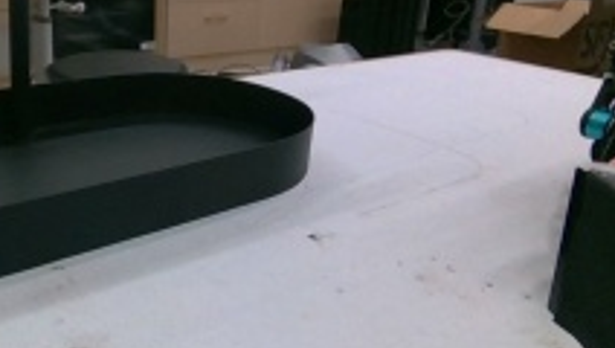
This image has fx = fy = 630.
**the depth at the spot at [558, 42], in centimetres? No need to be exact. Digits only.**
239

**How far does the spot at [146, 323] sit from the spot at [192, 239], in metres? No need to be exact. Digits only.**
0.06

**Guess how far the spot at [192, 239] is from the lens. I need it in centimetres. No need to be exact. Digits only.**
27

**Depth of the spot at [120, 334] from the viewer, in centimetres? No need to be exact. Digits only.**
20

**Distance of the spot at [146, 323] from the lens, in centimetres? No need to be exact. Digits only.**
21

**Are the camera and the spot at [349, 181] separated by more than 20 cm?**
yes

